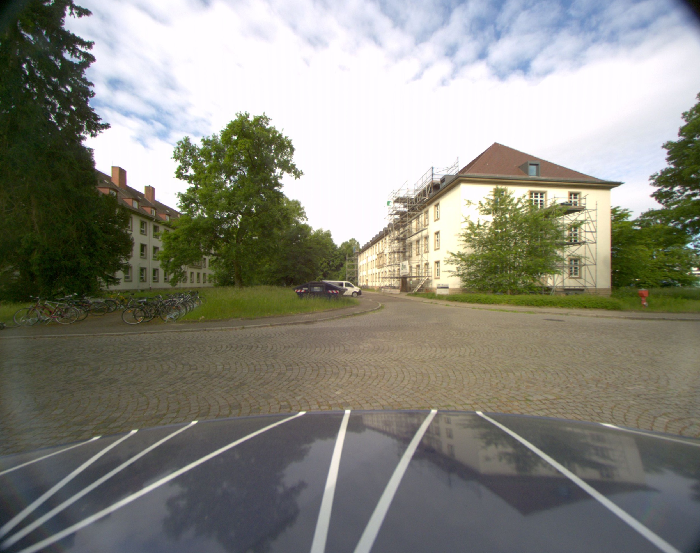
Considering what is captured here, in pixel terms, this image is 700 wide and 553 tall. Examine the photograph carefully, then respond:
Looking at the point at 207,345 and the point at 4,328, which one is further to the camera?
the point at 4,328

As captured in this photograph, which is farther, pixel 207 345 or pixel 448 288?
pixel 448 288

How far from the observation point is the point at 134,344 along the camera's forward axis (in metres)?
7.23

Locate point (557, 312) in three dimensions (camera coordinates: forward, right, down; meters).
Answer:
(14.55, 11.83, 2.04)

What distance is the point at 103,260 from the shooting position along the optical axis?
17303 mm

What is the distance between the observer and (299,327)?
10.8 metres

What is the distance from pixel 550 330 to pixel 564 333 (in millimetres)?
613

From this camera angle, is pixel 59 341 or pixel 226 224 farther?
pixel 226 224

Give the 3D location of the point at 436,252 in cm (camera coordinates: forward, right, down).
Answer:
(3090, 1048, -289)

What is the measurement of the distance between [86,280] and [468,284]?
2616 centimetres

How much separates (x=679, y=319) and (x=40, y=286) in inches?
1405

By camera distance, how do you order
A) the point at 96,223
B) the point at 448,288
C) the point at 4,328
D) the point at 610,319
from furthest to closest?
the point at 448,288
the point at 96,223
the point at 610,319
the point at 4,328

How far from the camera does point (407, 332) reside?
8.41 m

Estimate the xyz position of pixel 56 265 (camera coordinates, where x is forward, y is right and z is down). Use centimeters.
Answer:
(1366, -1575, -58)

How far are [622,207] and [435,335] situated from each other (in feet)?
152

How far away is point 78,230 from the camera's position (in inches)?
622

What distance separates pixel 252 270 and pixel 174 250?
9507 millimetres

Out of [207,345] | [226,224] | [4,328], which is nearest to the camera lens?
[207,345]

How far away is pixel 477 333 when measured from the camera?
8.18m

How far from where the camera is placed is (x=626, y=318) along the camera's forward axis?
12.6m

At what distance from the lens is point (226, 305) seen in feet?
38.9

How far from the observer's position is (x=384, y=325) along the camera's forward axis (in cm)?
1016

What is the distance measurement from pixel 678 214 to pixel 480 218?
41.5ft
